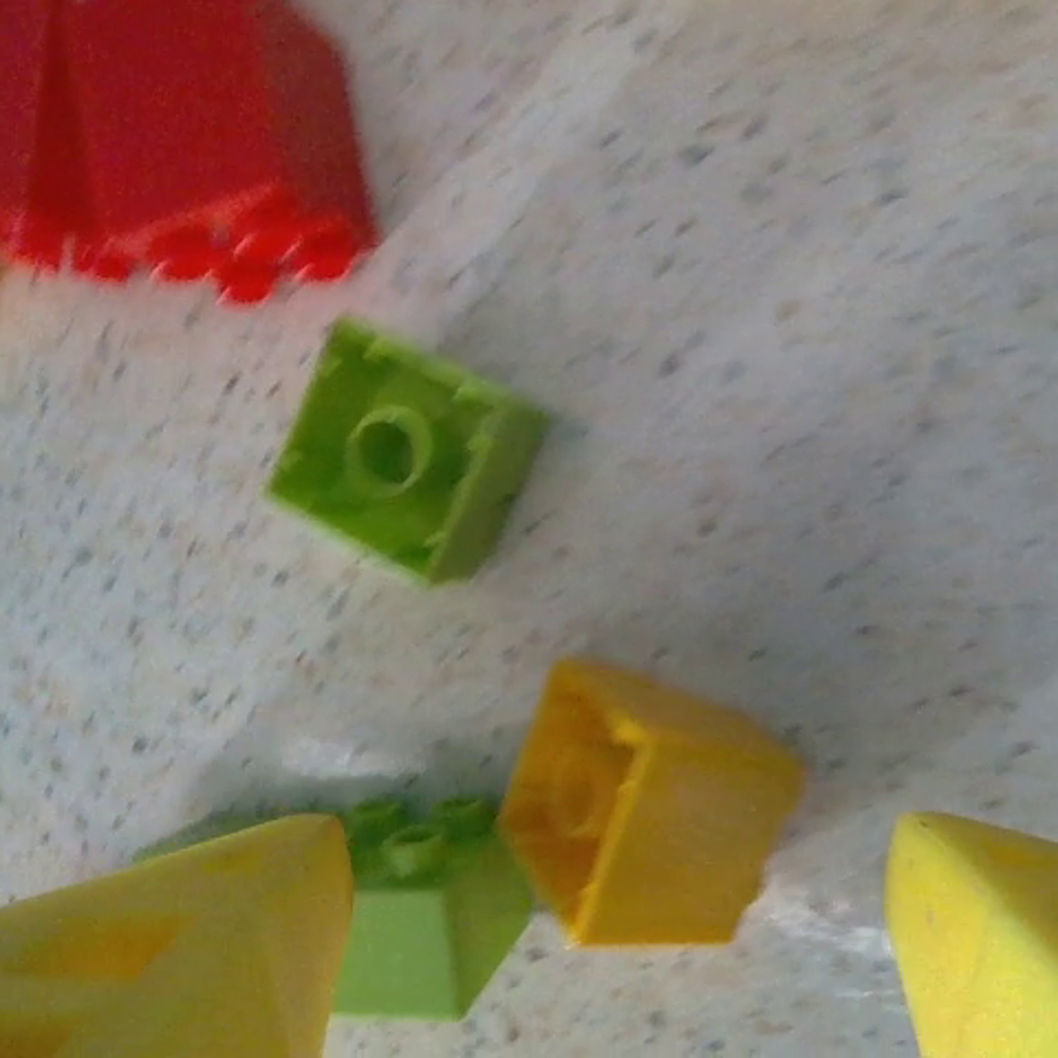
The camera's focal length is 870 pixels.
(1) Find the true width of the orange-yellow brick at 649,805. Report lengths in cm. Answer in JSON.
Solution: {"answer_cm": 4.2}
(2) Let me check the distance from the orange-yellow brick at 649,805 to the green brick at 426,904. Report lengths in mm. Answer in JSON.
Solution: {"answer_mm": 36}
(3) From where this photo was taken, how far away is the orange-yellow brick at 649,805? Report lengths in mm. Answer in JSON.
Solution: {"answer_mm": 116}
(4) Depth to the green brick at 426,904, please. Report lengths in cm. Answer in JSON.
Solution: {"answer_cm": 12.2}
